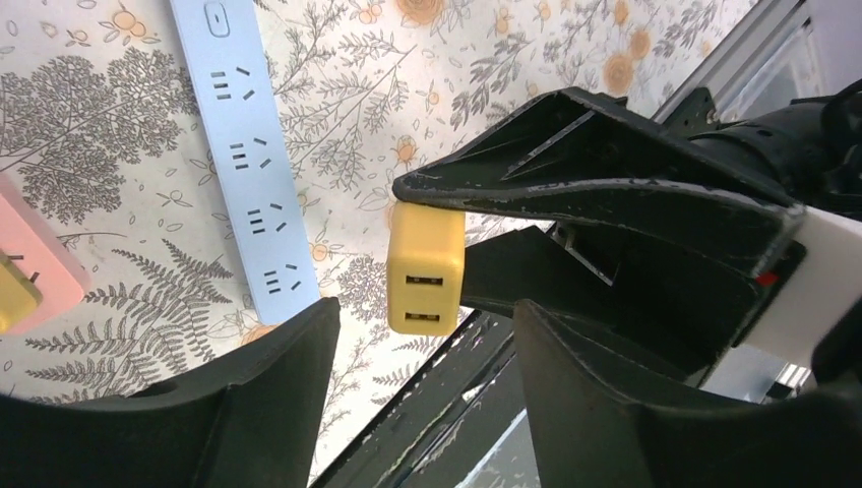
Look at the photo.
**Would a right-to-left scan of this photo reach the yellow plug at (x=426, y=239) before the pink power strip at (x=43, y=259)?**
Yes

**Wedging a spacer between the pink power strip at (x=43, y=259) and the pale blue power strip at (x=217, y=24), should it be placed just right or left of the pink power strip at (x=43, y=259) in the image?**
Right

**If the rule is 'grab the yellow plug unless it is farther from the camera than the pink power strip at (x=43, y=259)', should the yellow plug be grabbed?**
Yes

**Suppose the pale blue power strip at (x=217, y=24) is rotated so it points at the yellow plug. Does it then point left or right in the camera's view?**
Right

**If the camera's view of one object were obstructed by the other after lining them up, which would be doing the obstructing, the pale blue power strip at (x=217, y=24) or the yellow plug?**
The yellow plug

